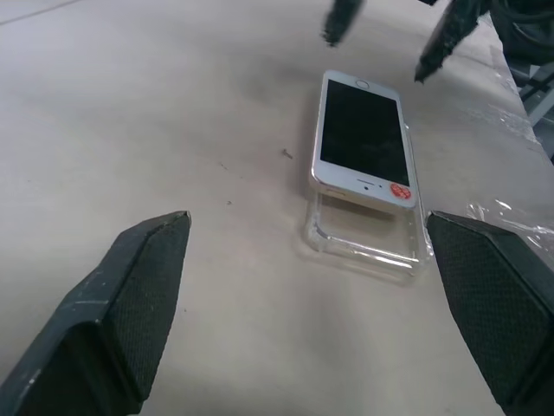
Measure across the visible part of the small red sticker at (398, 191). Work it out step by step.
True span ≈ 1.1 cm
Opposite edges: (390, 188), (410, 195)
Span in pixels = √((410 − 390)² + (195 − 188)²) = 21 px
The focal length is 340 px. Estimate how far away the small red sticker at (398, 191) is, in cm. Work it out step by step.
Depth = focal length × true span ÷ span in pixels = 340 × 1.1 ÷ 21 = 17.8 cm
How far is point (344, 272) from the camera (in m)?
0.143
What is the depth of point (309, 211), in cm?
16.1
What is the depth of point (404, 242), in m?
0.164
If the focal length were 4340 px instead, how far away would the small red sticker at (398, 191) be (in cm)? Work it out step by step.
Depth = focal length × true span ÷ span in pixels = 4340 × 1.1 ÷ 21 = 227.3 cm
